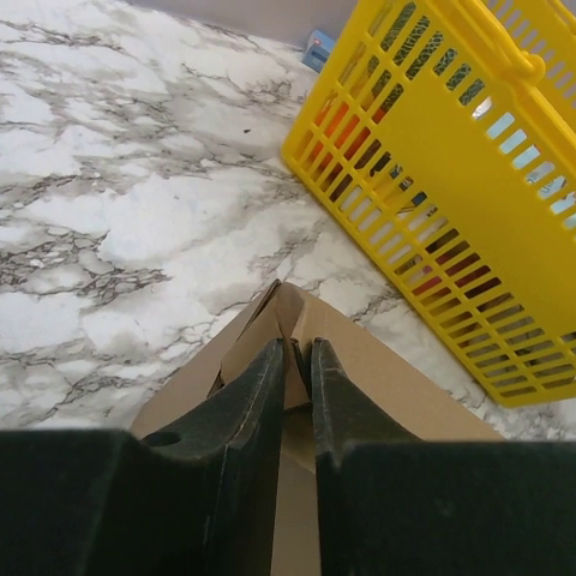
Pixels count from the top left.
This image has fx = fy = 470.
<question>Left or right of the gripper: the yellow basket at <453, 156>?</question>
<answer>Right, no doubt.</answer>
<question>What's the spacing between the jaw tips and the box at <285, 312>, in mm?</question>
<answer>20 mm from the fingertips.</answer>
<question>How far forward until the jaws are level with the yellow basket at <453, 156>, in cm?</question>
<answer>Roughly 25.6 cm.</answer>
